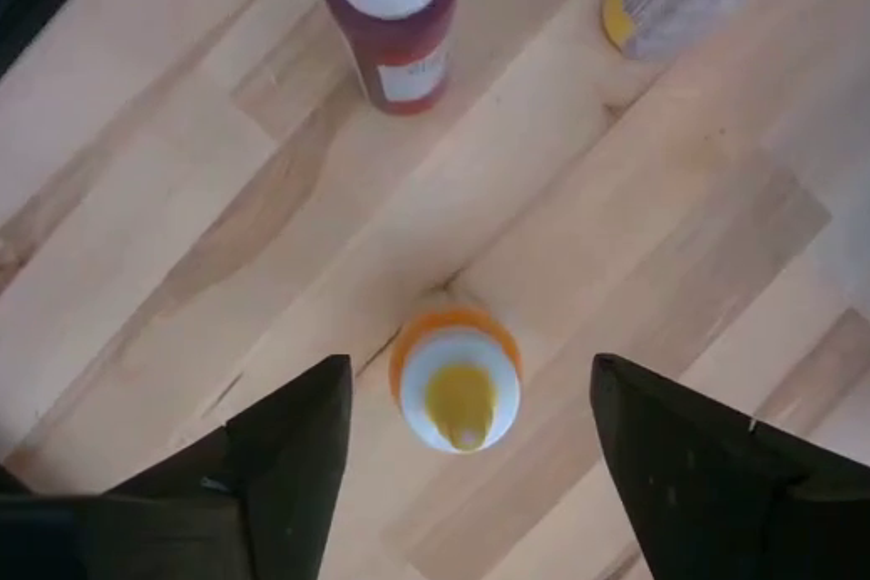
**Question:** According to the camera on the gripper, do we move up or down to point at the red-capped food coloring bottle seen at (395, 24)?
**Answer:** up

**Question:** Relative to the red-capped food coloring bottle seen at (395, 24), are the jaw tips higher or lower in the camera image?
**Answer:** lower

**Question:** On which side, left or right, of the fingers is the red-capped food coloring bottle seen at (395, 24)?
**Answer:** left

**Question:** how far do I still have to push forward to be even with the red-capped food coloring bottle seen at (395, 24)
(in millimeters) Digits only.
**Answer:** 47

